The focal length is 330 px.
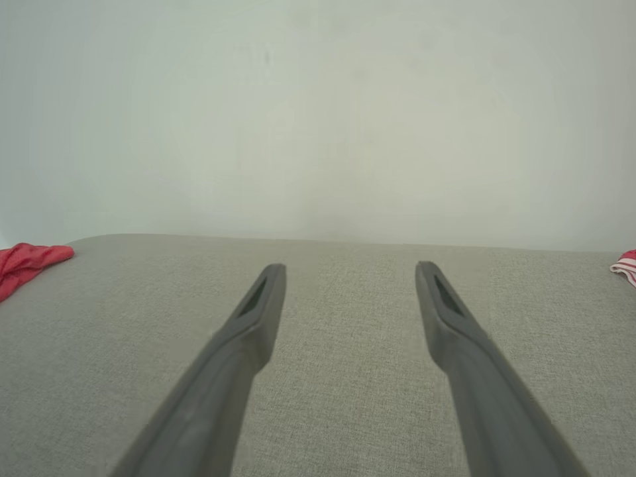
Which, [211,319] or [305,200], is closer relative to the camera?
[211,319]

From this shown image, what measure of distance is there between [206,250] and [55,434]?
0.259 m

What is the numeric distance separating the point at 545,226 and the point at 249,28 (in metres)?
0.554

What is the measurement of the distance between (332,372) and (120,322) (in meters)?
0.226

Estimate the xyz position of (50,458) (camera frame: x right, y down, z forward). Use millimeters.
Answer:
(-178, 147, 230)

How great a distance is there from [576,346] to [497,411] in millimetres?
239

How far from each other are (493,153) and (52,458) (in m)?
0.567

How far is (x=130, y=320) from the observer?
34.1cm

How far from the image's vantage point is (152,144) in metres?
0.671

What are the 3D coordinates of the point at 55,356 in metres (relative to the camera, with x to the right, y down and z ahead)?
(-0.234, 0.106, 0.314)

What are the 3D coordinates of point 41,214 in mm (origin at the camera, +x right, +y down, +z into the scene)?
(-722, -64, 926)

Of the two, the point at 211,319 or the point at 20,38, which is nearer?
the point at 211,319

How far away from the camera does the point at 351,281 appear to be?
13.63 inches

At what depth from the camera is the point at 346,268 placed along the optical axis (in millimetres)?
375

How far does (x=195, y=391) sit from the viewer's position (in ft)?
0.221

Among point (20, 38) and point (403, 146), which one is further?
point (20, 38)

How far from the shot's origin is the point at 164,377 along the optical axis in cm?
26.9

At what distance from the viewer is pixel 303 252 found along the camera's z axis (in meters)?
0.430

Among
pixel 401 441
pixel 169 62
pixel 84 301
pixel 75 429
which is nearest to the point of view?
pixel 401 441

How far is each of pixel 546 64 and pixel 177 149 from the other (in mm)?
626

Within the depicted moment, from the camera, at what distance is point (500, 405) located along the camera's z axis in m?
0.060

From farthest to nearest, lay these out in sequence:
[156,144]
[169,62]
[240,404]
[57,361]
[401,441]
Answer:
[156,144]
[169,62]
[57,361]
[401,441]
[240,404]

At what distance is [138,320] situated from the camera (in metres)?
0.340
